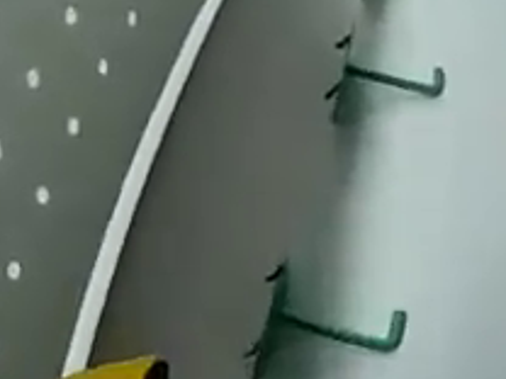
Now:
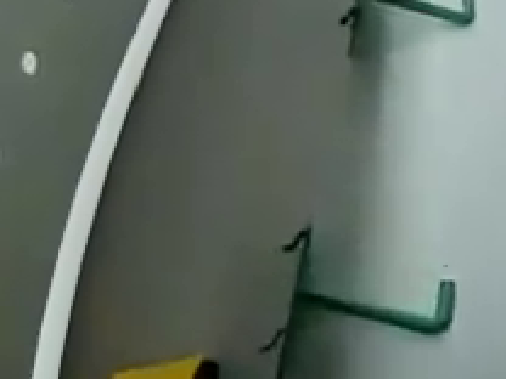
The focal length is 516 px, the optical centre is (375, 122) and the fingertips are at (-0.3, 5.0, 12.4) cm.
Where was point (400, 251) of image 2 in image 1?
[364, 283]
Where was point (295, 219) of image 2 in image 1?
[277, 255]
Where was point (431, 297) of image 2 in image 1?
[386, 322]
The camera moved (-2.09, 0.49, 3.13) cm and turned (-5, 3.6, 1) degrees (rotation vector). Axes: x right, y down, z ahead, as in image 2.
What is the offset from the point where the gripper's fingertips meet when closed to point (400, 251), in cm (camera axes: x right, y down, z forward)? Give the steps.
In image 1: (364, 283)
Lens distortion: small
Without the rotation = (364, 283) rotated by (5, -3.6, -1) degrees = (334, 236)
Disparity in x = 334 - 400 = -66 px
Pixels from centre = 334 - 375 = -41 px
Depth = (focal length * move right - pixels from centre * move ahead) / disparity = (516 * (-2.09) - (-41) * 3.13) / (-66) = (-1078.44 - (-128.33)) / (-66) = -950.11 / (-66) = 14.4 cm
Right of the camera = (x - centre x) * depth / focal length = (400 - 375) * 14.4 / 516 = 0.7 cm
Down from the camera = (y - centre y) * depth / focal length = (251 - 122) * 14.4 / 516 = 3.6 cm
Offset = (right, down, depth) - fingertips = (0.7, 3.6, 14.4) - (-0.3, 5.0, 12.4) = (1.0, -1.4, 2.0) cm
If I closed now, would that point be between the fingertips? no
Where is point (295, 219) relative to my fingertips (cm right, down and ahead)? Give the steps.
In image 1: (277, 255)
Lens distortion: small
Without the rotation = (277, 255) rotated by (5, -3.6, -1) degrees = (247, 211)
Disparity in x = 247 - 295 = -48 px
Pixels from centre = 247 - 375 = -128 px
Depth = (focal length * move right - pixels from centre * move ahead) / disparity = (516 * (-2.09) - (-128) * 3.13) / (-48) = (-1078.44 - (-400.64)) / (-48) = -677.8 / (-48) = 14.1 cm
Right of the camera = (x - centre x) * depth / focal length = (295 - 375) * 14.1 / 516 = -2.2 cm
Down from the camera = (y - centre y) * depth / focal length = (219 - 122) * 14.1 / 516 = 2.7 cm
Offset = (right, down, depth) - fingertips = (-2.2, 2.7, 14.1) - (-0.3, 5.0, 12.4) = (-1.9, -2.3, 1.7) cm
If I closed now, would that point be between the fingertips? no
